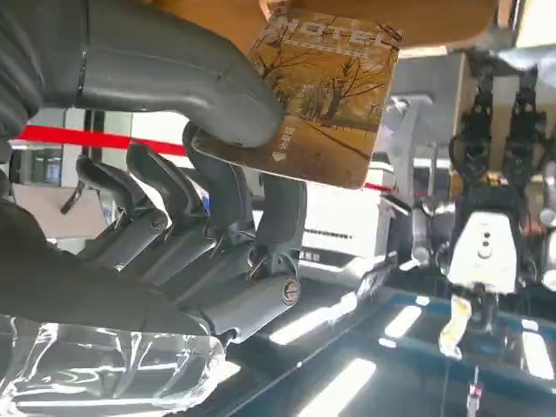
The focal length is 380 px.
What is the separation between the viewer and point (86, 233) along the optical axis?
1.290 metres

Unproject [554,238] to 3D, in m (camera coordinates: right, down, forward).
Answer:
(1.255, 0.136, 1.729)

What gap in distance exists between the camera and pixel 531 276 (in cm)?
179.2

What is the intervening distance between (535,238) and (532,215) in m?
0.108

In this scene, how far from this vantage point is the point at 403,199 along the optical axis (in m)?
3.320

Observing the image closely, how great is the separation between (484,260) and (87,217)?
1731 millimetres

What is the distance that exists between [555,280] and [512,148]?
0.628 m

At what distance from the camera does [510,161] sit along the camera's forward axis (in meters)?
1.816

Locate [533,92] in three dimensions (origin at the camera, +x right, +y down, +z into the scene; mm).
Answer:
(1232, -560, 1837)

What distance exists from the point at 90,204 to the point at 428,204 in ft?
5.258

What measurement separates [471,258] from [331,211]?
5.734m

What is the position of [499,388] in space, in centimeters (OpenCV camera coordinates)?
(220.7, 180.4, 377.4)

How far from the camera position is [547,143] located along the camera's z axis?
1777 mm

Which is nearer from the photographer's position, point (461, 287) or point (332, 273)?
point (461, 287)

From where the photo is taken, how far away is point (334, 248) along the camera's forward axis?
24.803 ft

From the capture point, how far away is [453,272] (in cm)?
186.0

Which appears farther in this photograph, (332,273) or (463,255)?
(332,273)

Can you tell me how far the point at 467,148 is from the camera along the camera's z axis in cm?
187.5

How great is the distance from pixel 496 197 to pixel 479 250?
262mm

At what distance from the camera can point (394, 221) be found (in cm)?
768.3
